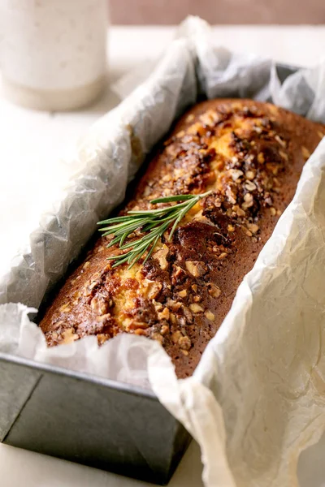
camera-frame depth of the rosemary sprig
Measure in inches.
19.1 inches
